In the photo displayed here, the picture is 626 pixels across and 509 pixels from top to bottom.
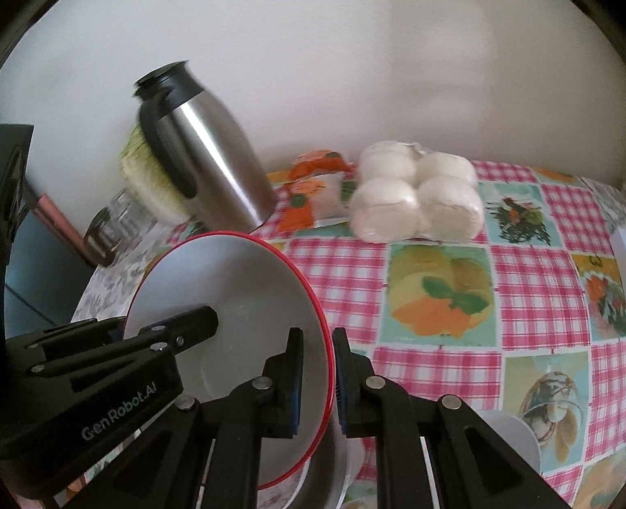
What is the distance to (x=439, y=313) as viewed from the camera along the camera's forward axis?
0.669ft

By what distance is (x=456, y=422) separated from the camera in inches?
1.99

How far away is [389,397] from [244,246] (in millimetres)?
84

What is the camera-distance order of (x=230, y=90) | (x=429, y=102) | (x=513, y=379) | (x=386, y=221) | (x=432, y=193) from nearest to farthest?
(x=513, y=379) → (x=432, y=193) → (x=386, y=221) → (x=429, y=102) → (x=230, y=90)

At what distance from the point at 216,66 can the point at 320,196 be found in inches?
12.48

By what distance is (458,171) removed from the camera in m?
0.218

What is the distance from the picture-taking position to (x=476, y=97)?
26.8cm

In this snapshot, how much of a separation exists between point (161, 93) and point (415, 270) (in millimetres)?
340

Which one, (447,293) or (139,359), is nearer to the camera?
(139,359)

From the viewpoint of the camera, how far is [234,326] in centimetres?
13.3

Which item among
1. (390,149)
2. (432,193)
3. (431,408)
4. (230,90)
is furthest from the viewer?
(230,90)

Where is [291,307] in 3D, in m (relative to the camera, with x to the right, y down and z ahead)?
(-0.010, 0.025, 0.117)

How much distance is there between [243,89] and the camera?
356 millimetres

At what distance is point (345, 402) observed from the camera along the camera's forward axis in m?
0.067

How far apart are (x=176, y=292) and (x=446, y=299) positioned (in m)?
0.220

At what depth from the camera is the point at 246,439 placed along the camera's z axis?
4.9 cm

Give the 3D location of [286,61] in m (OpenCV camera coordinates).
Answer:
(-0.042, -0.307, 0.308)

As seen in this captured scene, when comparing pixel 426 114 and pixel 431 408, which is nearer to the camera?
pixel 431 408

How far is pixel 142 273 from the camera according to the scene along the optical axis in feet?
1.306

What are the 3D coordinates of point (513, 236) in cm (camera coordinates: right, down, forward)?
(23.5, -2.5, 22.4)

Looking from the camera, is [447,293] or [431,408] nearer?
[431,408]

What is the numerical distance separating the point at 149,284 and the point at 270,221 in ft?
0.861

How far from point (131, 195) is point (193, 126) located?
1.155 feet
